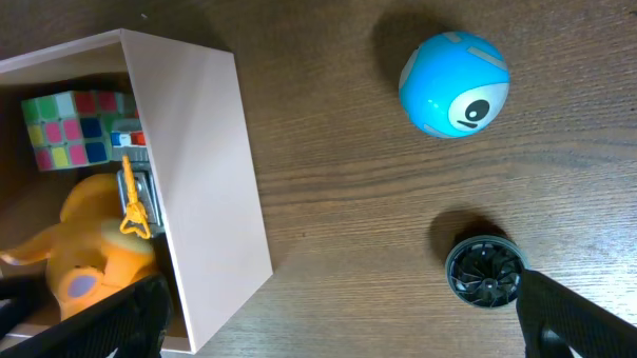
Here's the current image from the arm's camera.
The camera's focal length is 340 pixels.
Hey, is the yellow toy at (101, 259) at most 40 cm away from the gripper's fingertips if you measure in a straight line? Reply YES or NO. YES.
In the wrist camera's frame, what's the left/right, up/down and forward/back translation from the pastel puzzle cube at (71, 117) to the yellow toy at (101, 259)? 4.1 cm right, then 9.9 cm down, then 2.6 cm back.
